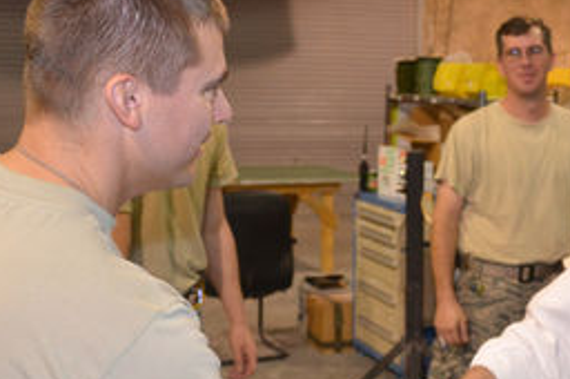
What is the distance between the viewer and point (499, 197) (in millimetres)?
3644

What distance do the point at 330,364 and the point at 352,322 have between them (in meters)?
0.36

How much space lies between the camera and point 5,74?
11.2m

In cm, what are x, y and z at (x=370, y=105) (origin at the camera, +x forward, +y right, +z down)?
(1204, 103, -100)

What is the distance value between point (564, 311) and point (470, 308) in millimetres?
1853

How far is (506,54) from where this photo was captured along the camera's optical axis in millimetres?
3747

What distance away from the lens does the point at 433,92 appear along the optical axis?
22.4 feet

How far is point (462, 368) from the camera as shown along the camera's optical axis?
3635mm

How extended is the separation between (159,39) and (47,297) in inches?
13.8

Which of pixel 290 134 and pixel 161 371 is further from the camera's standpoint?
pixel 290 134

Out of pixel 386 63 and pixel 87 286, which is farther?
pixel 386 63

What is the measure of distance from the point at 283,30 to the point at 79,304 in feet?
35.0

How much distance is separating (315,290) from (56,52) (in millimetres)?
5369

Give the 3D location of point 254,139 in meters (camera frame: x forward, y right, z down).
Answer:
(11.72, -0.33, -0.57)

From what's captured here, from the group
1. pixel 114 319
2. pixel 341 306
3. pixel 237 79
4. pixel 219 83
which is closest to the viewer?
pixel 114 319

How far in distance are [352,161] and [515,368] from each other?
1039 centimetres

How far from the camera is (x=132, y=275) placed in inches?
47.2

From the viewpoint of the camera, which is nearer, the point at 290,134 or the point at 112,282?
the point at 112,282

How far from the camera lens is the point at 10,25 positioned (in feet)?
36.6

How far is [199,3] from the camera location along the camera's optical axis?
132 centimetres

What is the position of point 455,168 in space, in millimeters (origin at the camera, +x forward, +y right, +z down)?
(3740, 640, -80)

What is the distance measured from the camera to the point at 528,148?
3640mm

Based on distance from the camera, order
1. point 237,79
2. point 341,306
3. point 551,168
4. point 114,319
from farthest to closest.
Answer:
point 237,79 > point 341,306 > point 551,168 > point 114,319
